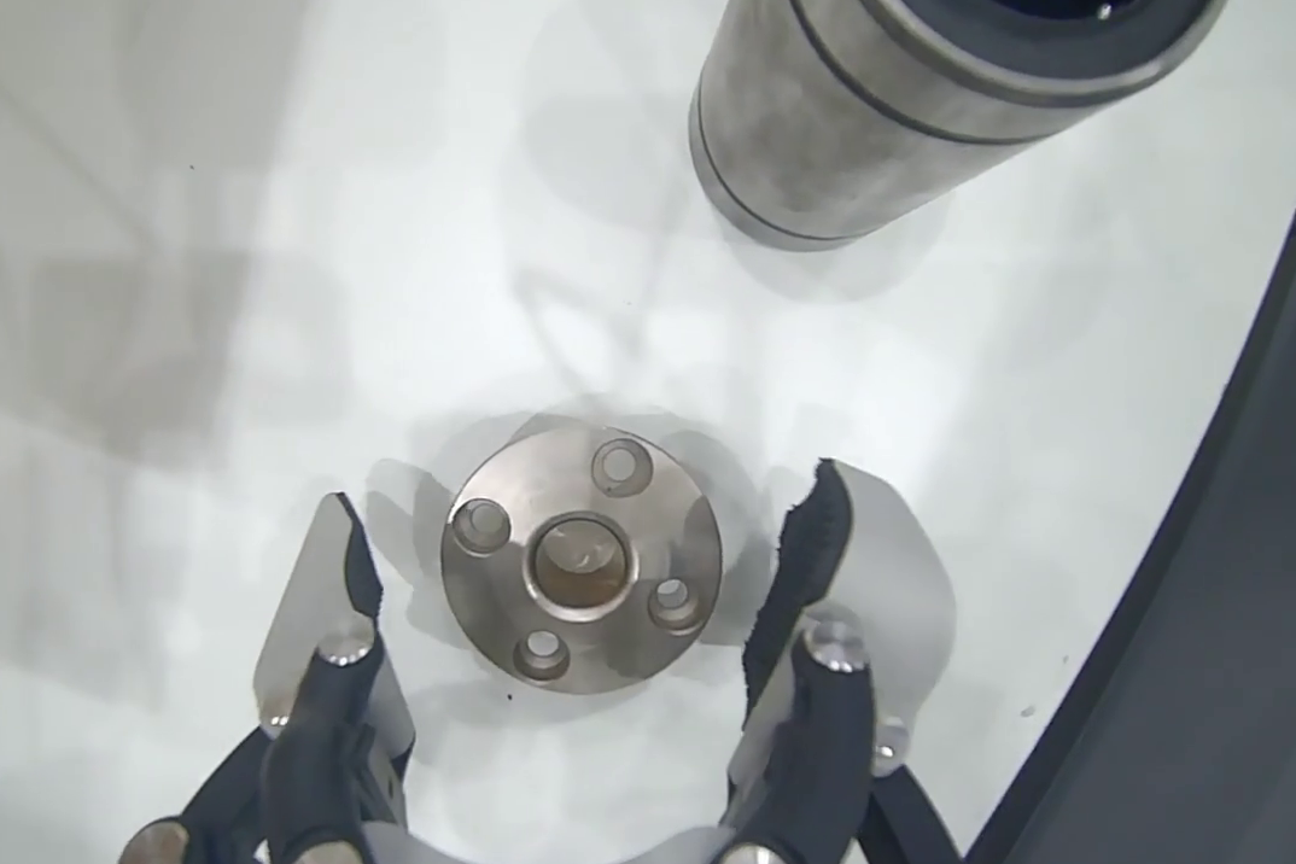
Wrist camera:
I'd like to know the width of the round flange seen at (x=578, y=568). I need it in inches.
2.1 in
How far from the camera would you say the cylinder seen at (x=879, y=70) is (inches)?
2.4 in
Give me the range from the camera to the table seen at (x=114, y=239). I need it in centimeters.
12.7 cm
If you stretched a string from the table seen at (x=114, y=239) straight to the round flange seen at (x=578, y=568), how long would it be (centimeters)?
13.0 cm
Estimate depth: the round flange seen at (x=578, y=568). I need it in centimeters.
11.3 cm
